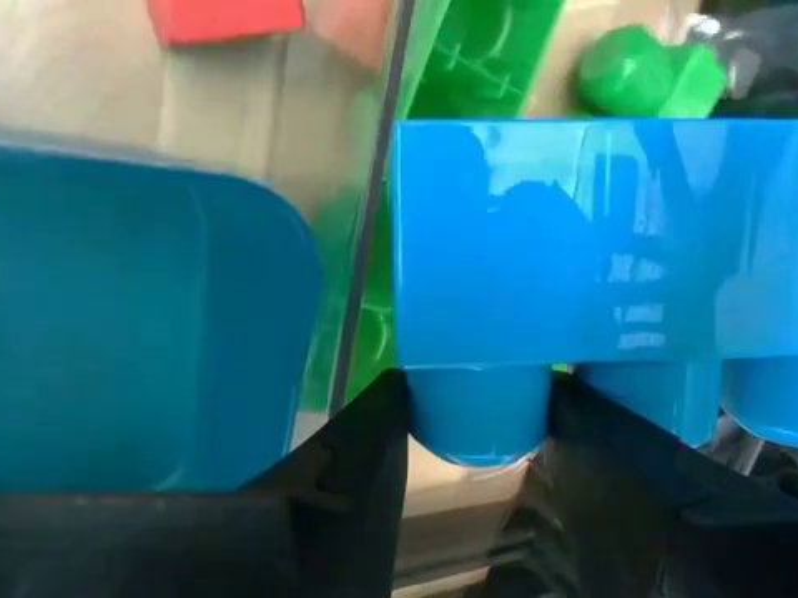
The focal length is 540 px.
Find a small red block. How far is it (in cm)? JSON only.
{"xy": [205, 30], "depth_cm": 12.5}
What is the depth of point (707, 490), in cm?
6.1
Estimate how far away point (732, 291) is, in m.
0.09
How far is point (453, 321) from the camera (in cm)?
8.2
